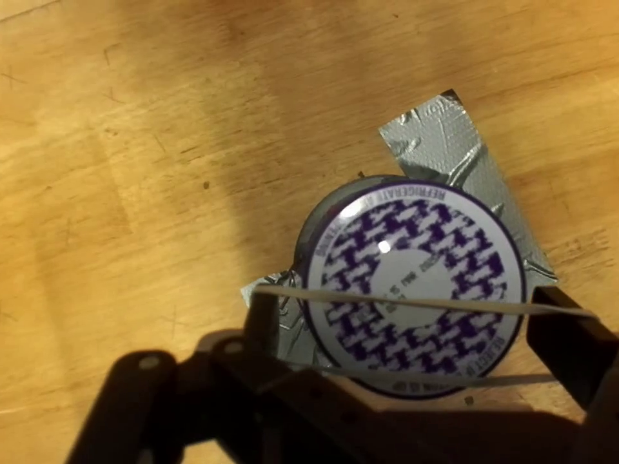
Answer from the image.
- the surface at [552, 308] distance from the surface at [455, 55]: 0.182 m
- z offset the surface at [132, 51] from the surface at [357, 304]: 0.149 m
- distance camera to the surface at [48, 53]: 0.299 m
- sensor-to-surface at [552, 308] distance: 0.143 m
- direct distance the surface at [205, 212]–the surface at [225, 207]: 0.013 m
